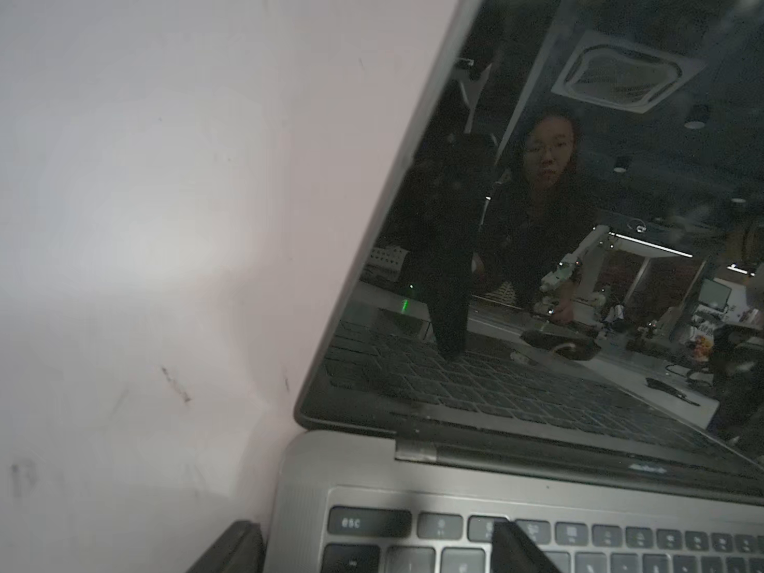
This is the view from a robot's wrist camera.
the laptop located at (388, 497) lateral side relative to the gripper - Right
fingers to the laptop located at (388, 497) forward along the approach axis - 13 millimeters
